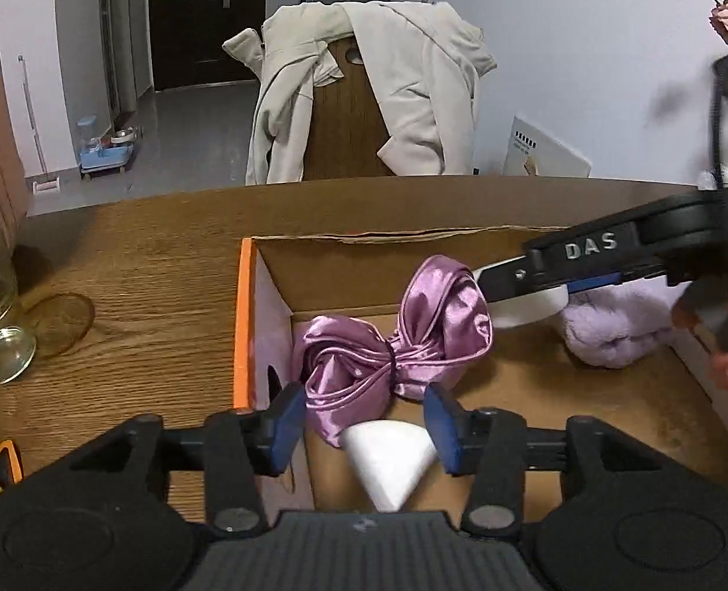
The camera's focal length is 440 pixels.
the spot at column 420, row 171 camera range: 0.969 meters
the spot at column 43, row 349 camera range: 0.259 meters
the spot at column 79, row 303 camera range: 0.301 meters
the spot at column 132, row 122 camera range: 2.999 meters
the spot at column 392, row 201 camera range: 0.451 meters
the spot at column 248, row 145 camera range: 2.579 meters
